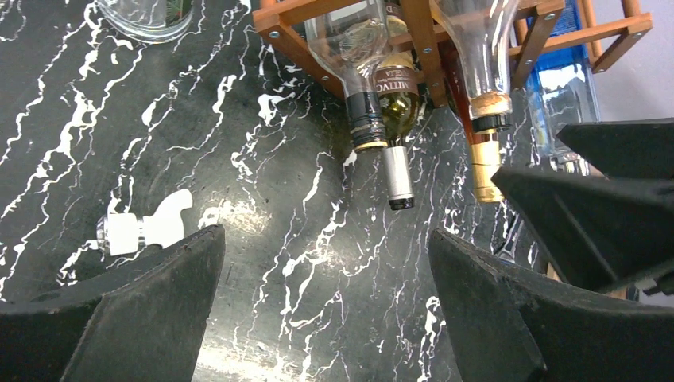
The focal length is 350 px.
How far am I from the rack at pixel (279,15), measured at the fingertips? Use cm.
=> ~18 centimeters
